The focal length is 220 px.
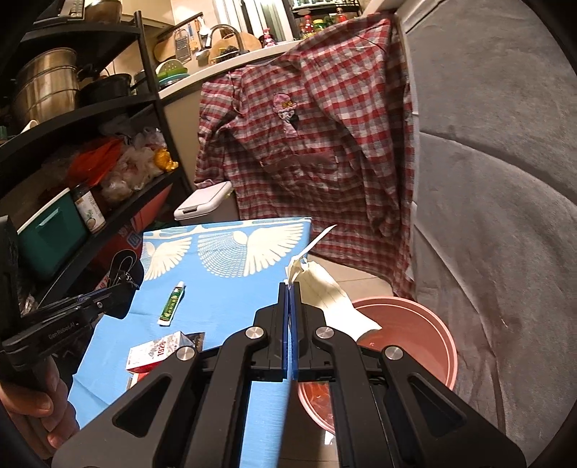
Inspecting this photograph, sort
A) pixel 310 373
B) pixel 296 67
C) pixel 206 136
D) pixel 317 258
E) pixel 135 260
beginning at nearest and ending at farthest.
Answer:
pixel 310 373 → pixel 135 260 → pixel 296 67 → pixel 206 136 → pixel 317 258

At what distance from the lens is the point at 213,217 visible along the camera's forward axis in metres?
0.753

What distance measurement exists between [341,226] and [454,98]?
594mm

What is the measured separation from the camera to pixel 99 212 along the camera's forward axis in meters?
0.473

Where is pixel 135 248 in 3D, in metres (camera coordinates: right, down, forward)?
(-0.549, 0.044, 0.657)

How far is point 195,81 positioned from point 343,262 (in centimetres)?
92.0

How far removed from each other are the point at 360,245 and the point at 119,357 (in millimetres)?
749

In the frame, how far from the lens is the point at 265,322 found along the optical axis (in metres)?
0.090

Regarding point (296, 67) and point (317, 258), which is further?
point (317, 258)

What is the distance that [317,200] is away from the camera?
75.5 centimetres

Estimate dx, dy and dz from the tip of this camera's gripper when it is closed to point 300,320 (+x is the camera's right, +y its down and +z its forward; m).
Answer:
(0.004, 0.000, -0.039)

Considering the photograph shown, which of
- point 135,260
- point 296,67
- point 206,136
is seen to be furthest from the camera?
point 206,136

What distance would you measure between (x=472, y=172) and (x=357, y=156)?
326 mm

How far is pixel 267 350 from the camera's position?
7.4 centimetres

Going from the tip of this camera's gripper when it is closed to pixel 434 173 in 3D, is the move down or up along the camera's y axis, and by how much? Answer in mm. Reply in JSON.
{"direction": "up", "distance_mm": 141}

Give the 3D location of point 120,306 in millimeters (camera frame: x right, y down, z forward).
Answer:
(-163, 69, 162)

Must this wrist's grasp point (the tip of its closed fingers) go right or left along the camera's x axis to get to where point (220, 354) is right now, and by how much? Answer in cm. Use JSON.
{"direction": "left", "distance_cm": 2.5}

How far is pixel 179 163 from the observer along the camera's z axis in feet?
2.793

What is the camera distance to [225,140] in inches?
30.35

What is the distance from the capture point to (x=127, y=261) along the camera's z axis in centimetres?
18.6

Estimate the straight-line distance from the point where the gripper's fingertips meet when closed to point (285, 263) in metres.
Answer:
0.289

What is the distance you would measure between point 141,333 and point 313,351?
417 millimetres

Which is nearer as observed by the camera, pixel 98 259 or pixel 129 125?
pixel 98 259

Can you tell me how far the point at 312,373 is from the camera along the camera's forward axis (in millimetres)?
65

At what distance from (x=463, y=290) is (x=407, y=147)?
1.028 feet

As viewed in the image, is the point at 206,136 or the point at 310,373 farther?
the point at 206,136

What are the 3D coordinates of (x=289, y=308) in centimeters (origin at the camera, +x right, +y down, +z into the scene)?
(0.0, 3.5, 10.4)
